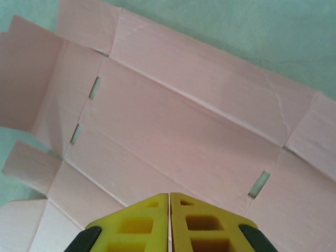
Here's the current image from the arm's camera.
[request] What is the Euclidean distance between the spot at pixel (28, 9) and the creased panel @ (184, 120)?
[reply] About 18.7 centimetres, straight-line.
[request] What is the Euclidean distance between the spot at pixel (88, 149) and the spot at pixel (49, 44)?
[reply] About 10.4 centimetres, straight-line.
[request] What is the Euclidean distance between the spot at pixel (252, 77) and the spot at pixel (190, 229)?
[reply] About 10.3 centimetres, straight-line.
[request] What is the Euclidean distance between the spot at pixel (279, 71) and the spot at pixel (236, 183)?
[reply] About 7.8 centimetres, straight-line.
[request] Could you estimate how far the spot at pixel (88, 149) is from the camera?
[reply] Its depth is about 17.8 centimetres.
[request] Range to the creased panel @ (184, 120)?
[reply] 14.9 centimetres from the camera.
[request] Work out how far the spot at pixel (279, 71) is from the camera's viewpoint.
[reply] 12.8 centimetres from the camera.
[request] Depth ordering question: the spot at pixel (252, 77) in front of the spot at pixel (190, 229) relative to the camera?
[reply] no
